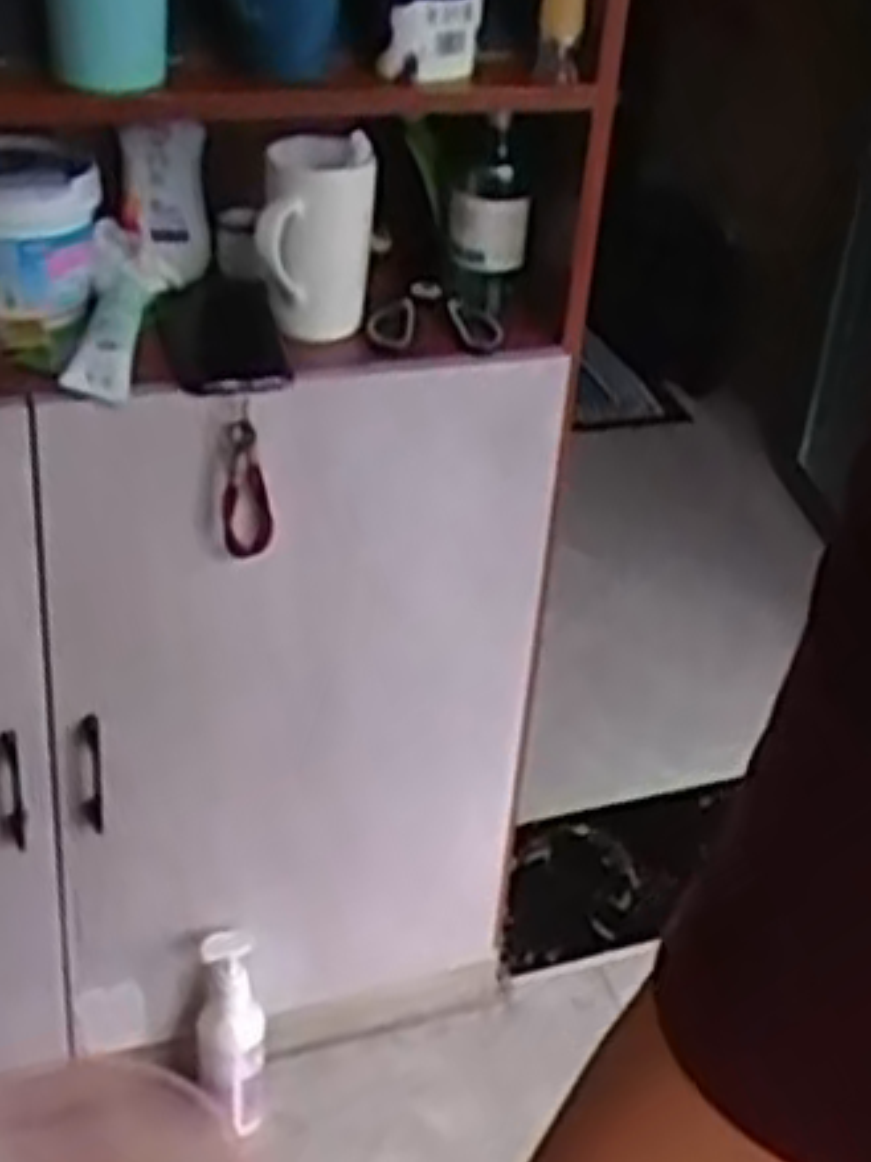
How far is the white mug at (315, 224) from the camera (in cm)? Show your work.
Edges: (324, 134), (304, 345)
Actual span ≈ 16.5 cm
Span in the image = √((324 - 304)² + (345 - 134)²) = 212 px
Focal length ≈ 1550 px
Depth = focal length · actual span / span in the image = 1550 · 16.5 / 212 = 120.6 cm
